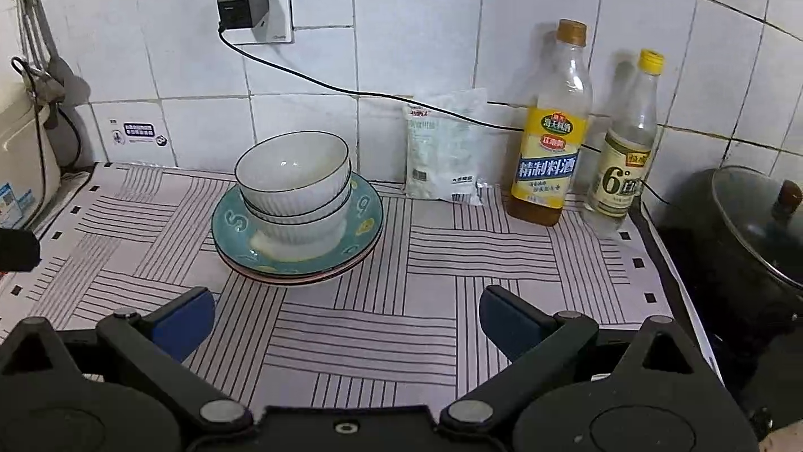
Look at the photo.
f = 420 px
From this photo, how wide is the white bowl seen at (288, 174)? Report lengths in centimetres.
11.6cm
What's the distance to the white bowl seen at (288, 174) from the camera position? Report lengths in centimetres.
45.5cm
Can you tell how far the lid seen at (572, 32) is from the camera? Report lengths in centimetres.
38.2cm
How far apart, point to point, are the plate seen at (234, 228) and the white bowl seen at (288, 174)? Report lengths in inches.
3.8in
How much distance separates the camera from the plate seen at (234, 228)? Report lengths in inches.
19.1in
